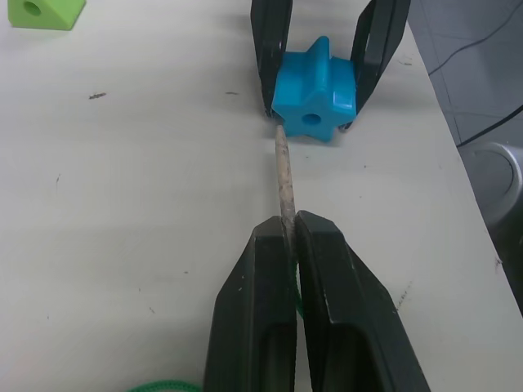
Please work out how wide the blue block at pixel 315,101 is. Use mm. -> 33 mm
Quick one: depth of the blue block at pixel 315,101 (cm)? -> 12.6 cm
